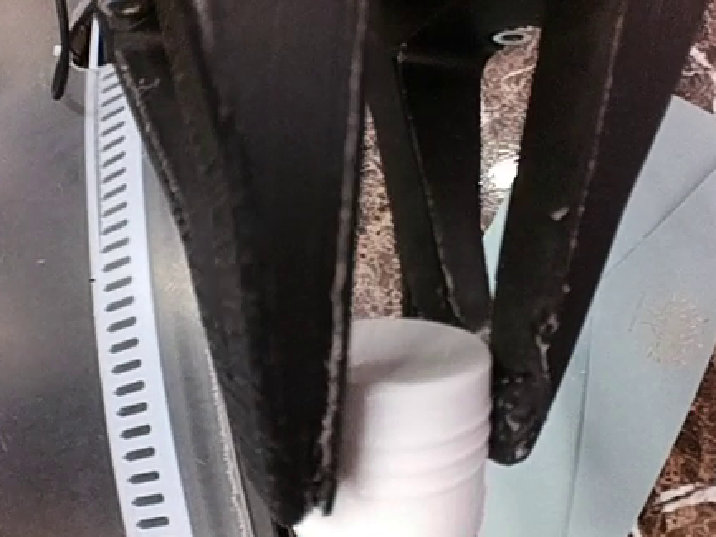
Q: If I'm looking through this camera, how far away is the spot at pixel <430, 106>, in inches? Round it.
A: Around 3 inches.
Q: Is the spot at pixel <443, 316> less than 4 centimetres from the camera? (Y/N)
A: N.
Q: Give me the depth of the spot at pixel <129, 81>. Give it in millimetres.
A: Around 68 millimetres.
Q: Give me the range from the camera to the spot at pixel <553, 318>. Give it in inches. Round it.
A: Around 2 inches.
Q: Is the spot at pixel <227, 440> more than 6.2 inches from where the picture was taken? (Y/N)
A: Y.
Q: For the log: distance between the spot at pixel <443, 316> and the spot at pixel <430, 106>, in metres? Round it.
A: Around 0.03 metres.
